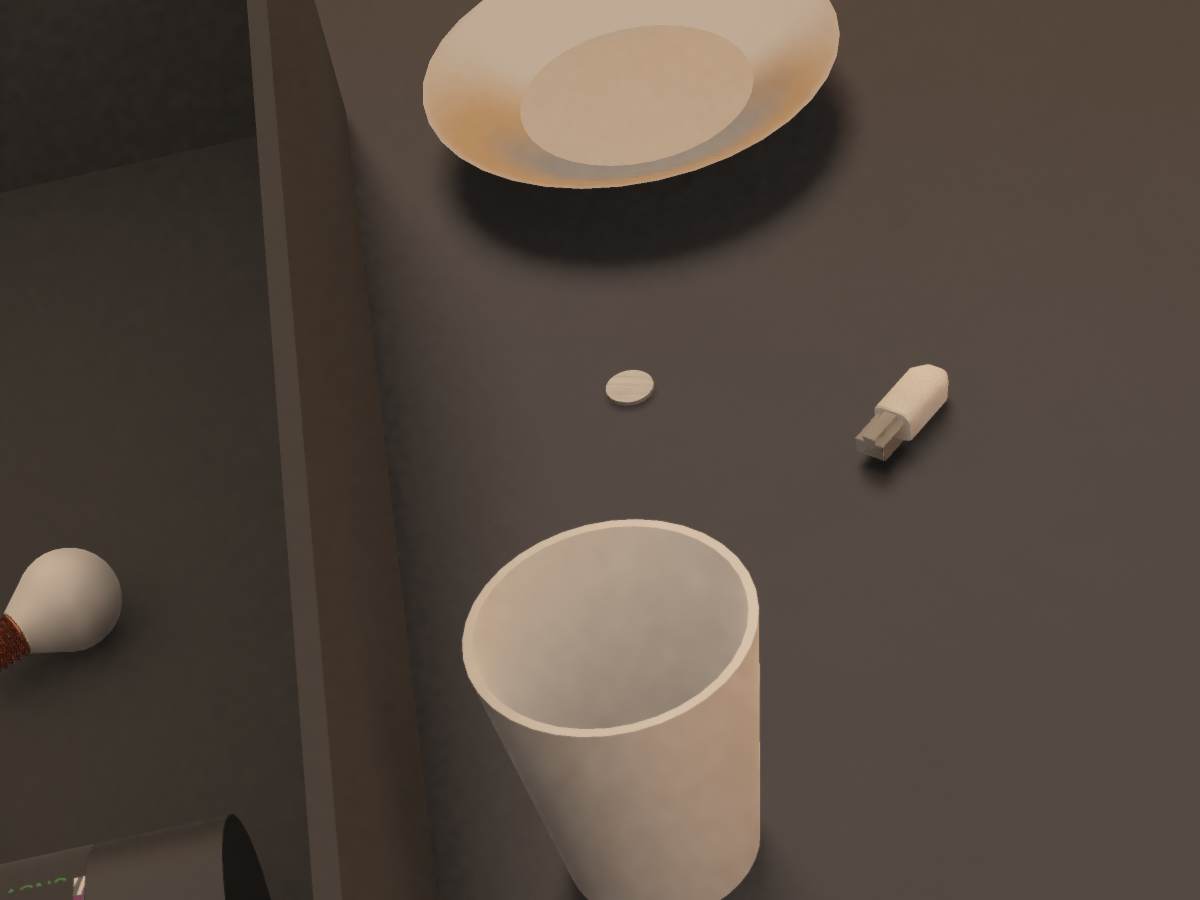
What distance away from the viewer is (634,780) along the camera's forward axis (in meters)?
0.84

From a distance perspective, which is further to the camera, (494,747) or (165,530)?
(165,530)

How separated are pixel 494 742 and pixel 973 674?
0.16 meters

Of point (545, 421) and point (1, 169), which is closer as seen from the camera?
point (545, 421)

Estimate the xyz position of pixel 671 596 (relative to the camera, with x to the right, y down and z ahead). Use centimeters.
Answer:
(2.2, 4.5, 89.5)

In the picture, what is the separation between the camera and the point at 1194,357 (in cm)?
104.5

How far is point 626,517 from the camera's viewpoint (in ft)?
3.39

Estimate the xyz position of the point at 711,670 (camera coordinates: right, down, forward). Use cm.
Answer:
(3.5, 6.8, 90.3)

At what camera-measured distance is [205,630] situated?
1.02 m

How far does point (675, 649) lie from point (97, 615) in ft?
0.73

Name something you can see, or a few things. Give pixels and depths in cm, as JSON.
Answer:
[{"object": "cup", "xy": [620, 663], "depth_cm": 91.4}, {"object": "coin", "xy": [629, 387], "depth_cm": 108.3}]

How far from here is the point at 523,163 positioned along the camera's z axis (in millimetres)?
1181

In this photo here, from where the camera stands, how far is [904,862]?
89.8cm

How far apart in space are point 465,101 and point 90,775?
1.201 feet

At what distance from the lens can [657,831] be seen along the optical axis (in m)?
0.86

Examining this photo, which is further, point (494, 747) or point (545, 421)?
point (545, 421)

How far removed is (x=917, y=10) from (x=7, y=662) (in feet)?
1.59

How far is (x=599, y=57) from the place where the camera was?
48.96 inches
